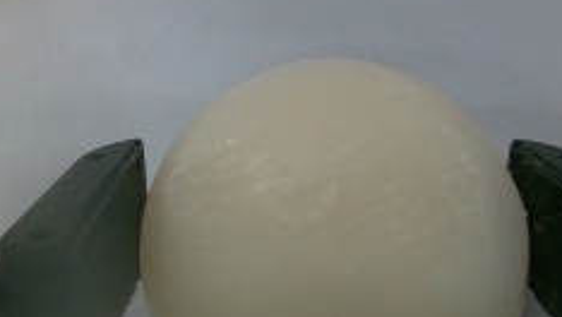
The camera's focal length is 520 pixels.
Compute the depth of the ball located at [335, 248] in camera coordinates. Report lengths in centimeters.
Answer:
It's roughly 6.9 cm from the lens.
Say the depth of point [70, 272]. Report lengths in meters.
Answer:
Point [70, 272] sits about 0.066 m away.
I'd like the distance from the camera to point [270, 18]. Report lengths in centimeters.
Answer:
Depth: 13.9 cm.
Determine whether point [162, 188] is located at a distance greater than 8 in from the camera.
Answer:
nope
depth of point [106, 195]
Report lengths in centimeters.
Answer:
I'd say 7.8 cm.
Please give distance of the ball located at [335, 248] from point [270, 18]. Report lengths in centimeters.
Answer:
Around 8.6 cm, point to point.
